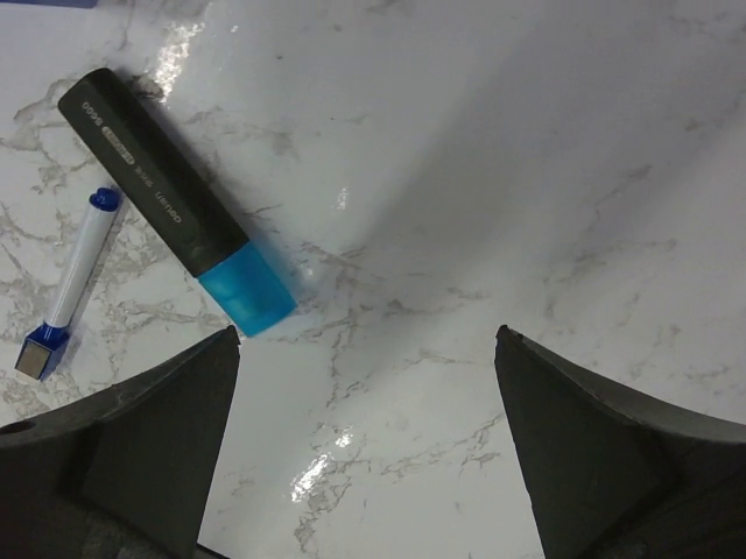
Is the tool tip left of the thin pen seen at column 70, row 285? No.
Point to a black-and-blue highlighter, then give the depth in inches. column 175, row 204, 6.3 in
